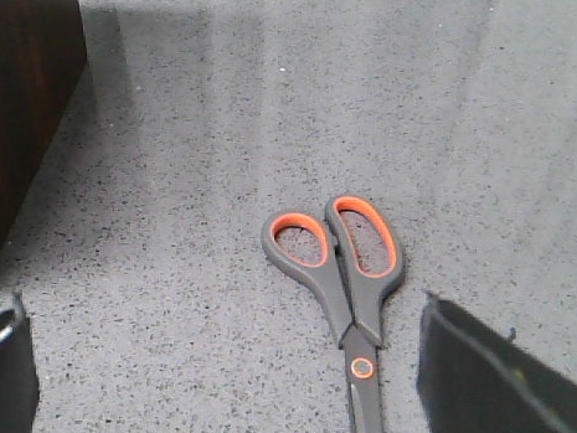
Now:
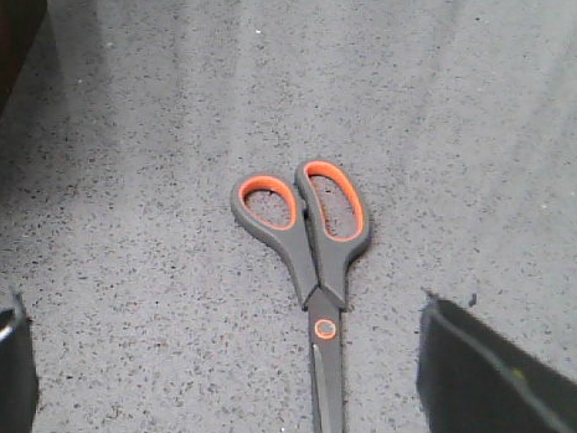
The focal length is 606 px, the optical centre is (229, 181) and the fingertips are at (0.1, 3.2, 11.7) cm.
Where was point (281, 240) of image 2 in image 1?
[313, 277]
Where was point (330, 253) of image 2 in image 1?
[364, 290]
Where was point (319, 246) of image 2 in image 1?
[352, 282]
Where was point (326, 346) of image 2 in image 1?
[364, 386]
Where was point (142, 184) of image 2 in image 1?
[173, 224]
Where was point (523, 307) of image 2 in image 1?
[564, 340]
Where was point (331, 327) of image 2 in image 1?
[368, 366]
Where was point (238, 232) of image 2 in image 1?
[270, 270]
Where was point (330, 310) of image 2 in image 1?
[366, 348]
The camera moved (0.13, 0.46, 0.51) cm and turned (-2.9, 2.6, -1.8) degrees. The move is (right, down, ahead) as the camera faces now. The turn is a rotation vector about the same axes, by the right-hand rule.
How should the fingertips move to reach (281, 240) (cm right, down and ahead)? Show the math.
In image 1: (313, 277)
Lens distortion: small
Corrected for the turn = (313, 277) rotated by (2.9, -2.6, 1.8) degrees = (282, 247)
Parallax in y = 247 - 240 = 7 px, too small to triangulate
Depth: about 32.7 cm
Right of the camera = (x - centre x) * depth / focal length = (281 - 229) * 32.7 / 606 = 2.8 cm
Down from the camera = (y - centre y) * depth / focal length = (240 - 181) * 32.7 / 606 = 3.2 cm
Offset = (right, down, depth) - fingertips = (2.8, 3.2, 32.7) - (0.1, 3.2, 11.7) = (2.7, 0.0, 21.0) cm
Is that point where the fingertips would close? no
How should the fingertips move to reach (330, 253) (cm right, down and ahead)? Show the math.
In image 1: (364, 290)
Lens distortion: small
Corrected for the turn = (364, 290) rotated by (2.9, -2.6, 1.8) degrees = (332, 261)
Parallax in y = 261 - 253 = 8 px, too small to triangulate
Depth: about 32.2 cm
Right of the camera = (x - centre x) * depth / focal length = (330 - 229) * 32.2 / 606 = 5.4 cm
Down from the camera = (y - centre y) * depth / focal length = (253 - 181) * 32.2 / 606 = 3.8 cm
Offset = (right, down, depth) - fingertips = (5.4, 3.8, 32.2) - (0.1, 3.2, 11.7) = (5.3, 0.6, 20.5) cm
Is that point where the fingertips would close? no
